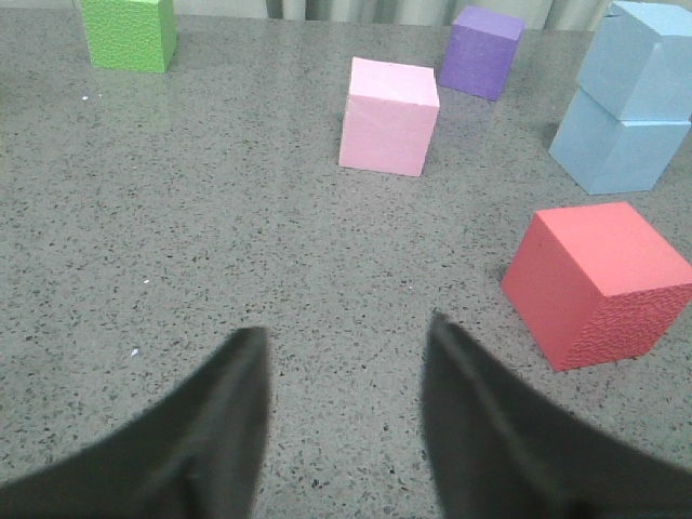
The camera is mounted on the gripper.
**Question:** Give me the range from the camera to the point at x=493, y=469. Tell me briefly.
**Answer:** Depth: 77 millimeters.

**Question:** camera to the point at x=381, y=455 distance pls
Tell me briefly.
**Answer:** Around 234 millimeters.

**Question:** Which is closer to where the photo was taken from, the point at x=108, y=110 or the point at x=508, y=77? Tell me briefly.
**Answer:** The point at x=108, y=110 is in front.

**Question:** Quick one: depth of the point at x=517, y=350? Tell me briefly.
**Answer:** Somewhere near 287 millimeters.

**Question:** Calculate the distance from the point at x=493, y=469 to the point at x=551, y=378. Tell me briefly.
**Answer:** It comes to 221 millimeters.

